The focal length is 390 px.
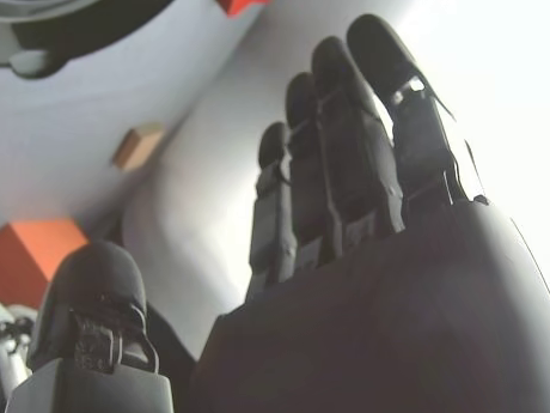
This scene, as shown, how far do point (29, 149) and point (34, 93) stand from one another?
66 millimetres

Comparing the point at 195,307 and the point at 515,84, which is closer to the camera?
the point at 515,84

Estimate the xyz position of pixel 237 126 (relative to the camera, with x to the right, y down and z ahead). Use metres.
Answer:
(-0.039, -0.084, 0.414)

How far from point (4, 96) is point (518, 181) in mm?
381

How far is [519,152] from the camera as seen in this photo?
317 mm

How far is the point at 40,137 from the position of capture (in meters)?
0.297

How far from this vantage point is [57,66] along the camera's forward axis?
210 millimetres

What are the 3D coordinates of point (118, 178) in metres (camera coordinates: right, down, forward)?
(-0.180, -0.032, 0.463)

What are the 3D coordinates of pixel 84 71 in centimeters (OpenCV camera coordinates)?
(-12.5, -8.9, 26.3)

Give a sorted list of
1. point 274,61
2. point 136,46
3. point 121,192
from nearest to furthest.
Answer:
1. point 136,46
2. point 274,61
3. point 121,192

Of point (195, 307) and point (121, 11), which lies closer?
point (121, 11)

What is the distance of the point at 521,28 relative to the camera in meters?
0.278

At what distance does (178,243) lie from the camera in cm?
52.8

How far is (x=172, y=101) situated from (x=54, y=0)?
18.3 centimetres

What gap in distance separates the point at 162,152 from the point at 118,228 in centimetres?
19.8

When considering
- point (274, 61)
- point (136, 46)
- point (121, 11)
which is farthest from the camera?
point (274, 61)

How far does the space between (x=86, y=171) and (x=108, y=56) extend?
16.4cm

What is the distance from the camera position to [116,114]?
1.106 feet

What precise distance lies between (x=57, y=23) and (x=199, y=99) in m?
0.214

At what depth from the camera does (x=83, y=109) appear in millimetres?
301

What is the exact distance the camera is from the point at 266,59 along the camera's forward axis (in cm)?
36.8

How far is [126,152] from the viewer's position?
1.320ft
